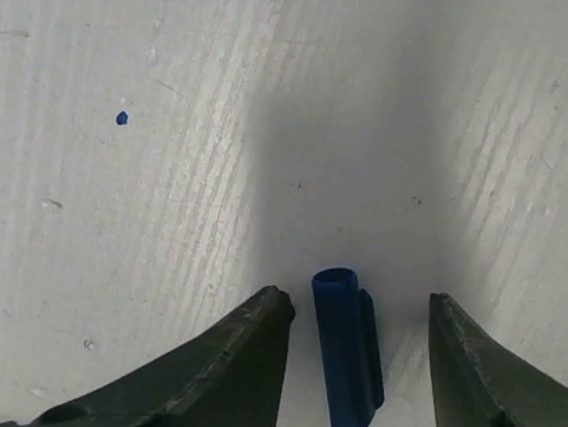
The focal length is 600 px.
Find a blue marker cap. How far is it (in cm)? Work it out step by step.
Pixel: (347, 330)
Opposite edges: (322, 353), (377, 346)
Apparent span = √((377 − 322)² + (353 − 346)²) = 55 px
True span ≈ 1.4 cm
Distance = focal length × true span ÷ apparent span = 600 × 1.4 ÷ 55 = 15.3 cm
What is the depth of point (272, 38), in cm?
13.0
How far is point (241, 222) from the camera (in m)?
0.143
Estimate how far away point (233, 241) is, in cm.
14.5
